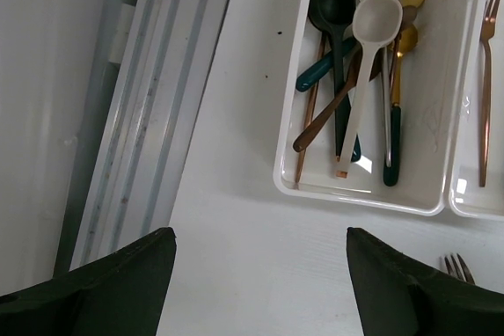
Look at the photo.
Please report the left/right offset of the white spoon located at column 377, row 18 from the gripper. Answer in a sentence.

Compared with the fingertips, the white spoon located at column 377, row 18 sits off to the side by 110 mm right.

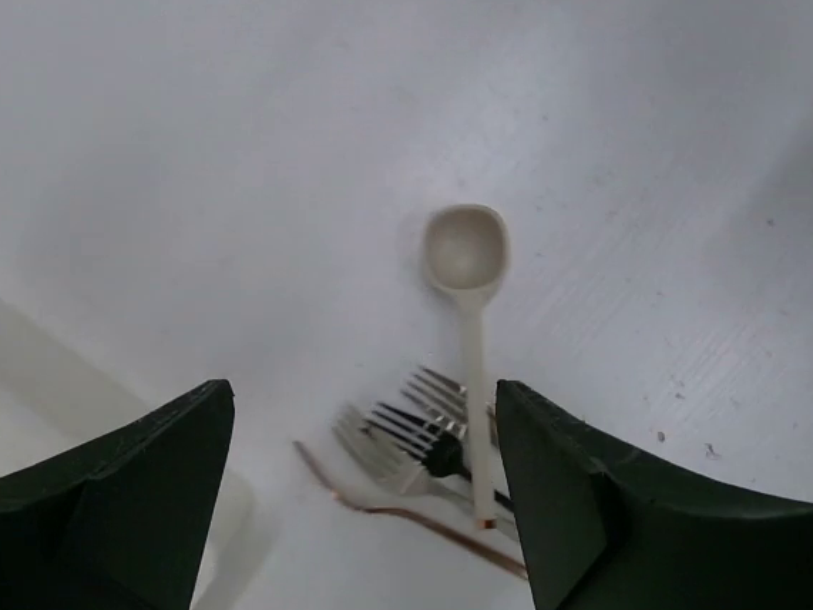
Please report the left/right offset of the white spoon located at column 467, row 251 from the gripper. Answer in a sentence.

Compared with the fingertips, the white spoon located at column 467, row 251 sits off to the side by 53 mm right.

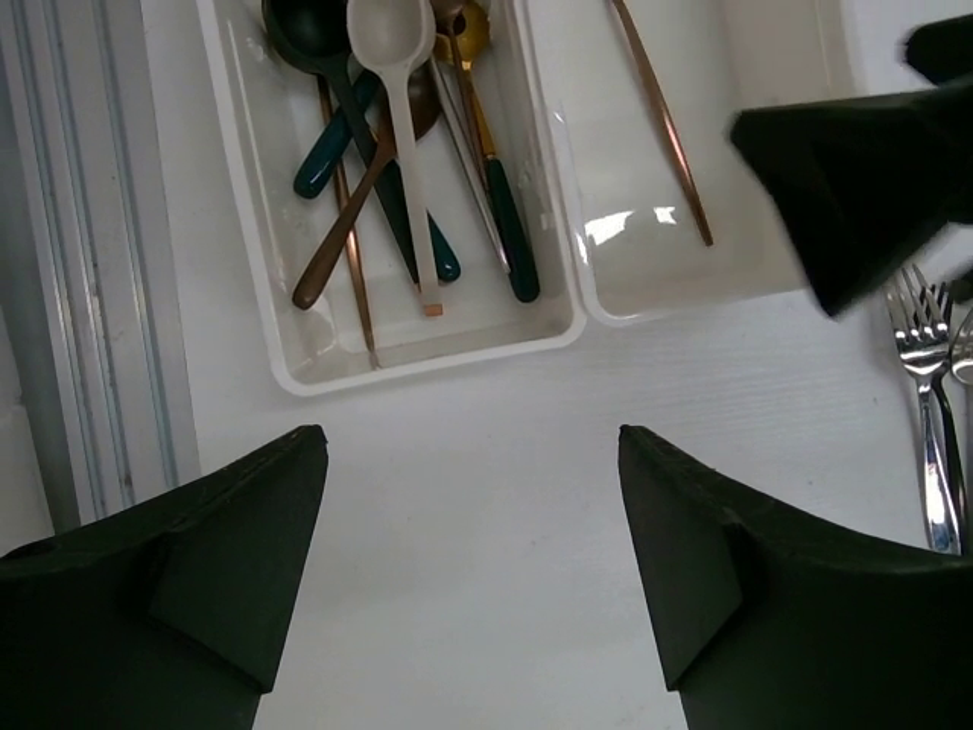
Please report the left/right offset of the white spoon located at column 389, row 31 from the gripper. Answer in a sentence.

Compared with the fingertips, the white spoon located at column 389, row 31 sits off to the side by 46 mm left.

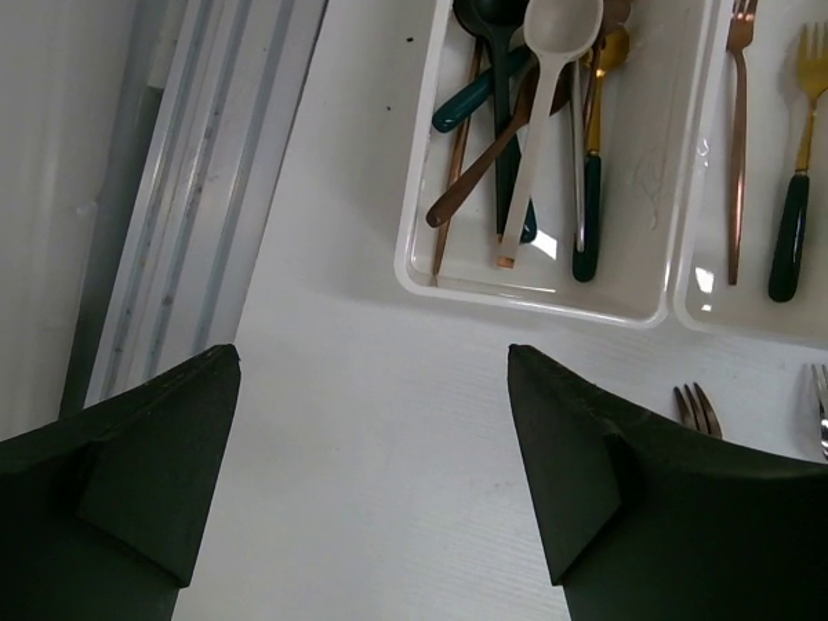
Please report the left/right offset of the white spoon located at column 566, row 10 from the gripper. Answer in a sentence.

Compared with the fingertips, the white spoon located at column 566, row 10 sits off to the side by 114 mm right.

